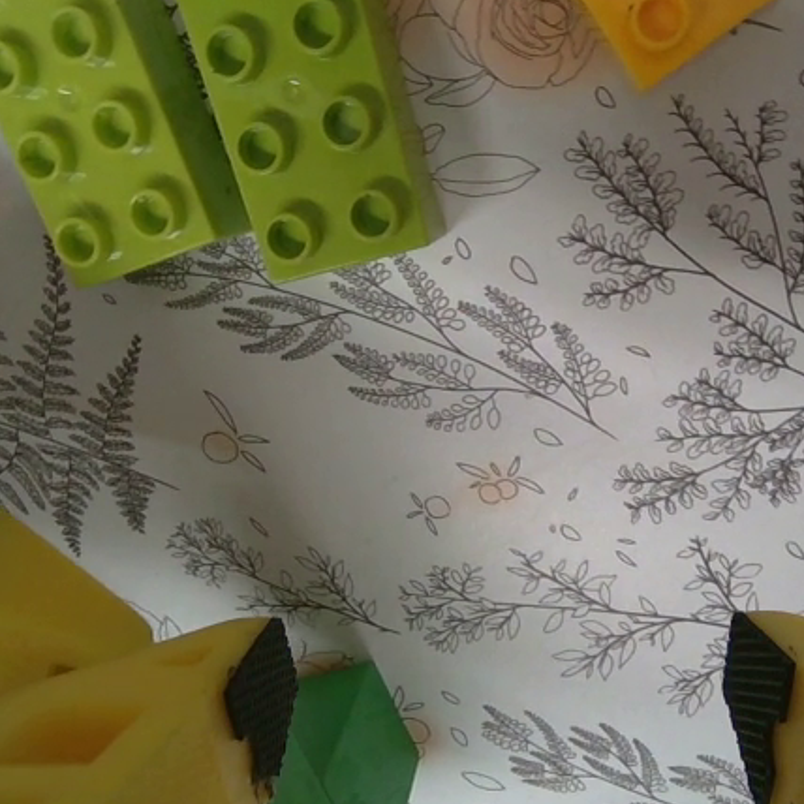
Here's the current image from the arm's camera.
For the green toy brick seen at column 352, row 754, what's the left/right correction for the gripper (inches)? Return JSON. Count right as positive.
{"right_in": -1.3}
Relative to the gripper's current aim, how far over and up or down is the green block seen at column 51, row 2 (inches)? Return JSON. Count right and up as positive.
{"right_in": -3.1, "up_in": 3.0}
Quick check: fingertips to the green toy brick seen at column 352, row 754, along the approach axis, how far (inches)? Return JSON.
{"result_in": 1.6}
For the gripper to line up with the green toy brick seen at column 352, row 754, what vertical move in the tool frame is needed (inches)? Return JSON. Positive means up.
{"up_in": -2.9}
Distance the end effector must still advance to come level with the green block seen at column 51, row 2 (inches)? Return JSON.
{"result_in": 2.9}
